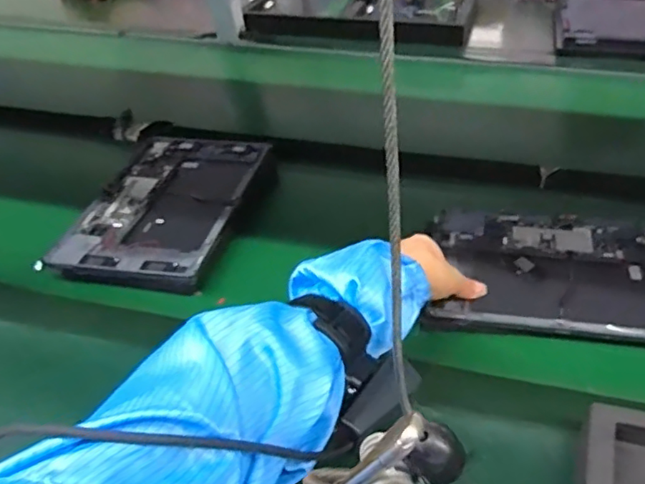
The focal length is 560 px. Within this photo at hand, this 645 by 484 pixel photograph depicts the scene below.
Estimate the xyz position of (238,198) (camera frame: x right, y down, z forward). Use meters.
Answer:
(-0.093, -0.048, 0.675)

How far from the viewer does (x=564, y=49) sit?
3.121 ft

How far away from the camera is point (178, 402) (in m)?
0.283

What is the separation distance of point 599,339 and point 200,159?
0.531m

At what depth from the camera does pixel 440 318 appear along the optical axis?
0.520 m

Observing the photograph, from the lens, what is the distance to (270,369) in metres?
0.317

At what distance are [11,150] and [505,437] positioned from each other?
32.85 inches

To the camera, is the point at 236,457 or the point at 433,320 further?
the point at 433,320

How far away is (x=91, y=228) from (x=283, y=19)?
626 millimetres

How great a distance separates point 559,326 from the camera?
1.608 ft

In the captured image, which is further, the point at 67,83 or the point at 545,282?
the point at 67,83

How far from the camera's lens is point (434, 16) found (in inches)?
43.42

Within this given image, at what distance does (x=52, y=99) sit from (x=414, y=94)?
65.1cm

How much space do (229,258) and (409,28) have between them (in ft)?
1.979

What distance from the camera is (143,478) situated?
25.9 cm

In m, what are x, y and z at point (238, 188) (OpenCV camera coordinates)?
(-0.096, -0.060, 0.686)

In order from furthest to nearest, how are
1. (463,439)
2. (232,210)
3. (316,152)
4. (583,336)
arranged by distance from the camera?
(316,152) > (232,210) > (583,336) > (463,439)

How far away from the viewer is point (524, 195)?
2.224ft

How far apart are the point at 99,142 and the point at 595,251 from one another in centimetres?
69.4

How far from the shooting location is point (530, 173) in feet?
2.313

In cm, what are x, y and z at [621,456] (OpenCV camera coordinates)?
(22.0, 15.8, 38.1)

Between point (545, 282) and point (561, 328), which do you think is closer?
point (561, 328)

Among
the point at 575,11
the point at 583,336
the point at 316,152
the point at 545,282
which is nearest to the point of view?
the point at 583,336
